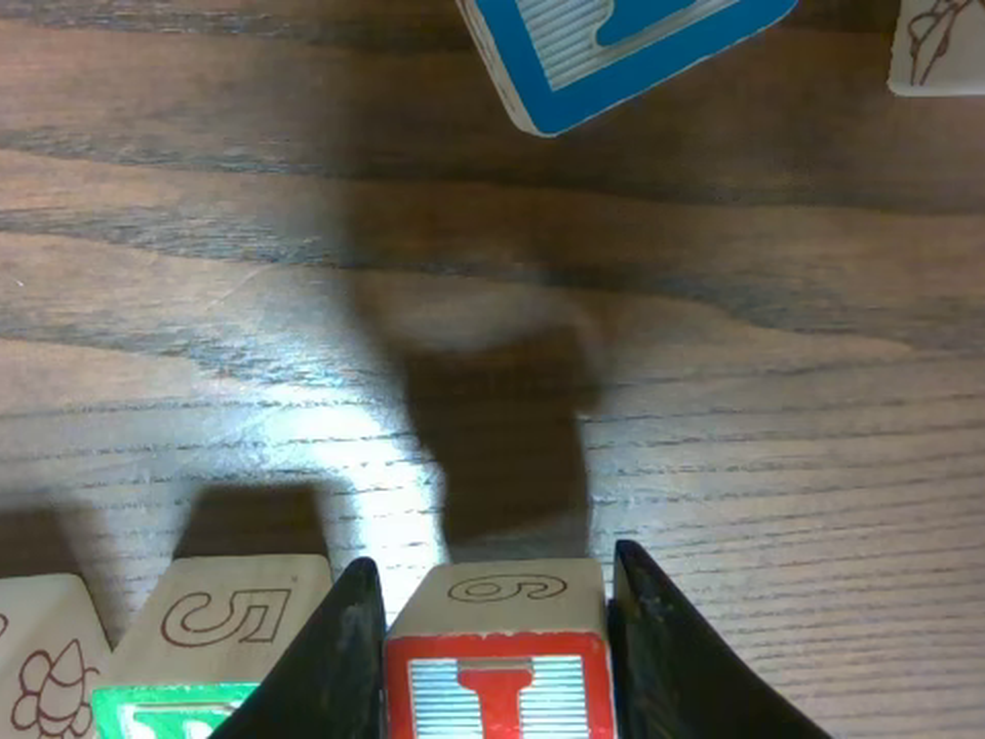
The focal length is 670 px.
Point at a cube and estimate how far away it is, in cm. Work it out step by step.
Position in the image: (497, 645)
Edges: (386, 649), (608, 649)
Span in pixels = 608 - 386 = 222 px
True span: about 2.8 cm
Distance = focal length * true span / span in pixels = 670 * 2.8 / 222 = 8.5 cm
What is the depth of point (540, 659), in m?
0.084
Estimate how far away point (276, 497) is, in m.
0.119
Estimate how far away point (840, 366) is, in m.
0.112
